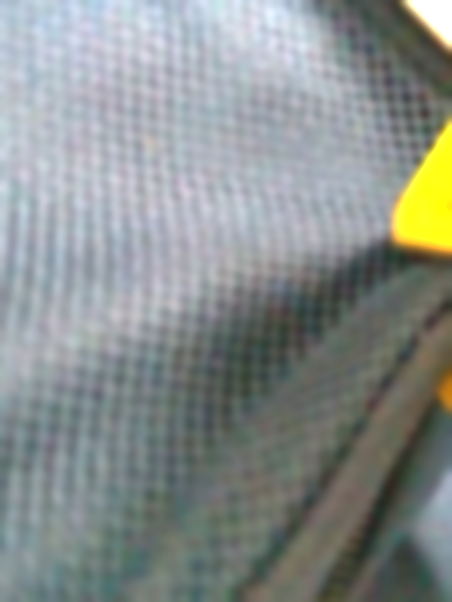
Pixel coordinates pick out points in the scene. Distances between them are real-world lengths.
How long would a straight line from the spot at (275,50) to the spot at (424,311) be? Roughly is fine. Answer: ~50 millimetres
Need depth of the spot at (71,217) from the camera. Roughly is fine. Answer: Somewhere near 94 millimetres.
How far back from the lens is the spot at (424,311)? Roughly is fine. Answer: Depth: 80 millimetres.
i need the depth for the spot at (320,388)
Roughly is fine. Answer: Close to 83 millimetres.
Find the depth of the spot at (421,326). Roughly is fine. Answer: Close to 79 millimetres.
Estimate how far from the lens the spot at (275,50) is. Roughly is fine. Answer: Depth: 107 millimetres.
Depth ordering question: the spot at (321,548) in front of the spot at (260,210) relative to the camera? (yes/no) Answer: Yes
